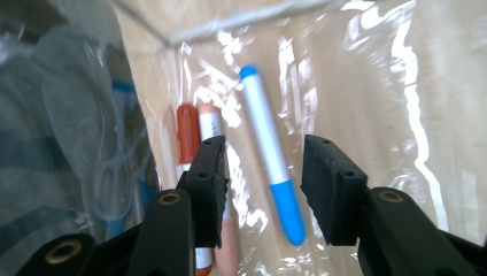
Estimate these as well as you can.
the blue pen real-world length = 13.7 cm
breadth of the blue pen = 1.4 cm
